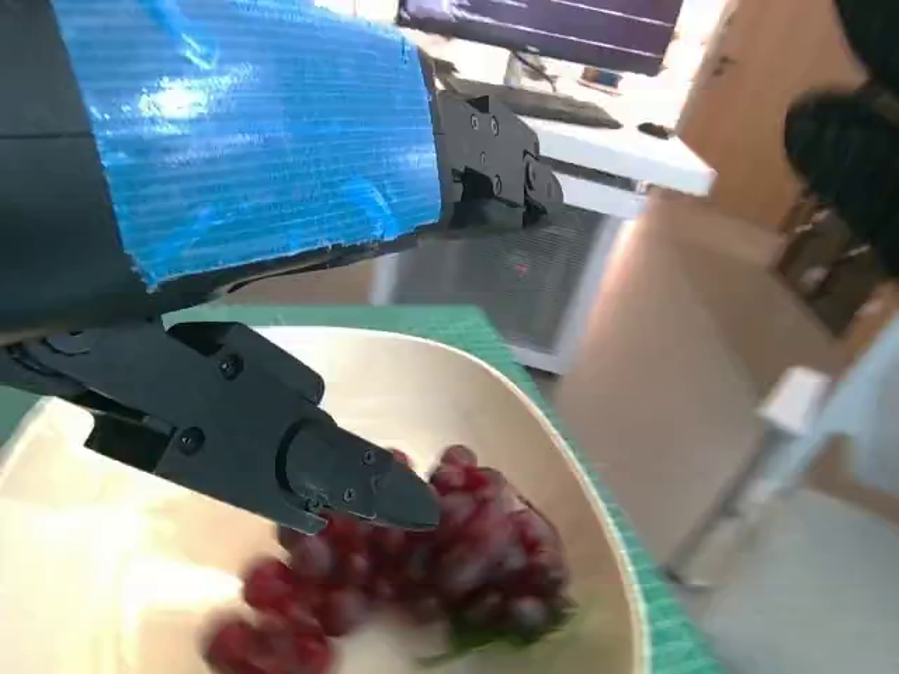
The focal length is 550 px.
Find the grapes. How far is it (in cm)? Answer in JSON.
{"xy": [464, 555], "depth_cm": 21.4}
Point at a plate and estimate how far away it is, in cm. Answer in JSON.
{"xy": [422, 379], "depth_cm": 31.6}
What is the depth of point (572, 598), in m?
0.23
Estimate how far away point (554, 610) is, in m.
0.22
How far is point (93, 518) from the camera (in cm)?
21.9
